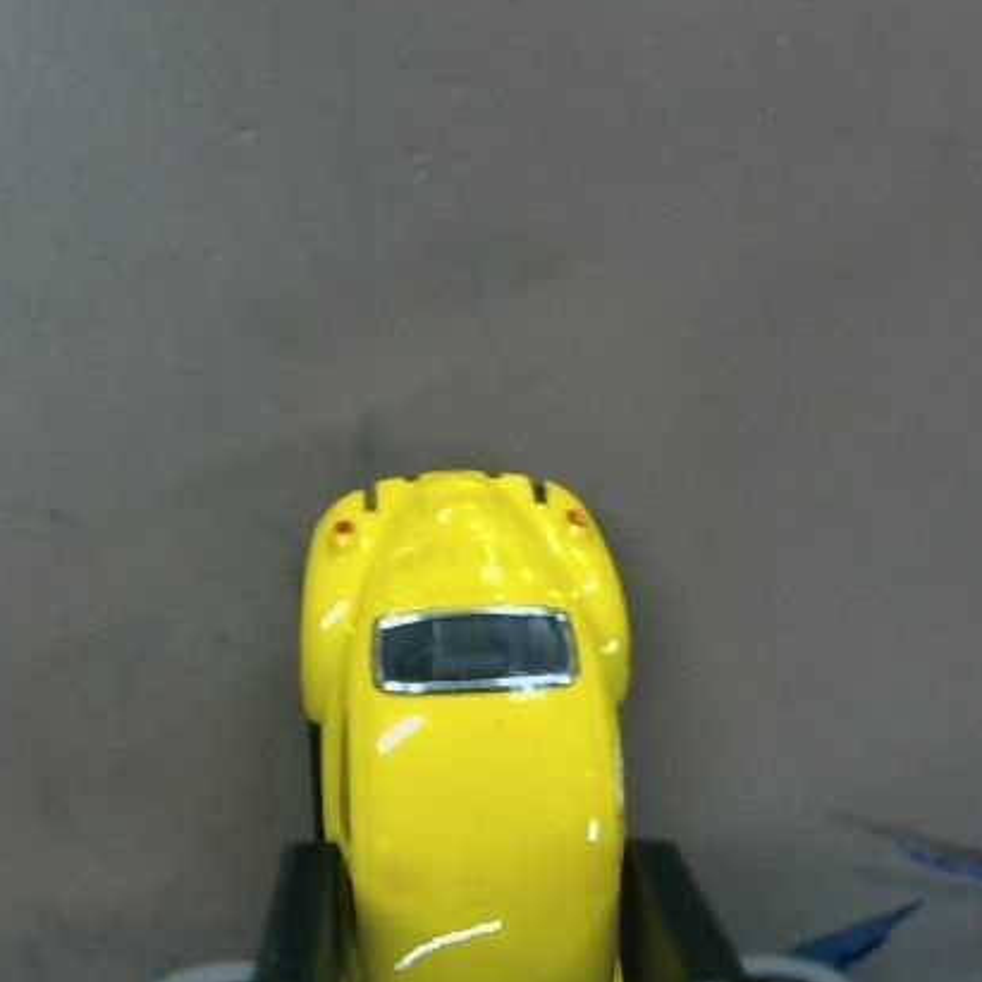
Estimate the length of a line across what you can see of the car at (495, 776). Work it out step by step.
True span: about 4.0 cm
Endpoints: (322, 778), (620, 775)
Span in pixels = sqrt((620 - 322)^2 + (778 - 775)^2) = 298 px
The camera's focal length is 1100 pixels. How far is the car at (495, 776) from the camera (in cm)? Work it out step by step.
Distance from the camera = focal length * true span / span in pixels = 1100 * 4.0 / 298 = 14.8 cm
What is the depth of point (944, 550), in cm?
17.5
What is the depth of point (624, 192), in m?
0.167
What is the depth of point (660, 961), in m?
0.121
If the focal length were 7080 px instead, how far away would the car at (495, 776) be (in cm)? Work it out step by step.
Distance from the camera = focal length * true span / span in pixels = 7080 * 4.0 / 298 = 95.0 cm
